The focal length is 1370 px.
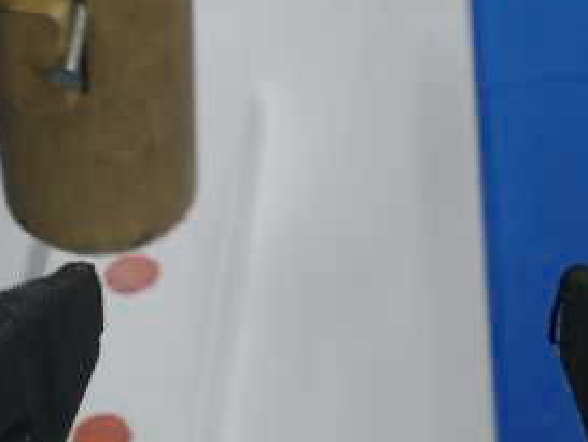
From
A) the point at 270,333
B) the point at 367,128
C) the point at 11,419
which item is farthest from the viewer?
the point at 367,128

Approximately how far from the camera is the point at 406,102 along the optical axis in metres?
0.52

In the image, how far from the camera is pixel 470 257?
0.46 meters

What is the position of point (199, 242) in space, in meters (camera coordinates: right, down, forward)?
(-0.031, 0.007, 0.449)

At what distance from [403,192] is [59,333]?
338 millimetres

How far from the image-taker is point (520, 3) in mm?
555

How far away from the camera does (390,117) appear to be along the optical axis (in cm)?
51.1

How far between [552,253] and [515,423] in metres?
0.07

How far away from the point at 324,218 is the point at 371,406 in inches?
3.24

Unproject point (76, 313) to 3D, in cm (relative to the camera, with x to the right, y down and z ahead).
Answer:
(-2.5, 1.1, 15.8)

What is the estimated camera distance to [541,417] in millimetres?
413

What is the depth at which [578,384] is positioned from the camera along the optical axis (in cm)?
15.7

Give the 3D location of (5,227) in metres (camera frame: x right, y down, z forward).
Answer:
(-0.102, 0.002, 0.486)

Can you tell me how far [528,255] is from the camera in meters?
0.46

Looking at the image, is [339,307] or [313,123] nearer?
[339,307]

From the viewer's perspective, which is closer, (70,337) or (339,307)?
(70,337)

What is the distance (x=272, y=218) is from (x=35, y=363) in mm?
336

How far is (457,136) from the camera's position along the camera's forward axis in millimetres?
501

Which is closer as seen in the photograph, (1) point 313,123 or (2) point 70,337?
(2) point 70,337

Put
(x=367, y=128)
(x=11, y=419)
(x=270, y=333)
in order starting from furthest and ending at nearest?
1. (x=367, y=128)
2. (x=270, y=333)
3. (x=11, y=419)

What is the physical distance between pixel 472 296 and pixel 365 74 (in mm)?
120

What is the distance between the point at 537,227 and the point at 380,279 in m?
0.06

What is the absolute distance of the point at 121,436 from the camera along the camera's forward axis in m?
0.39
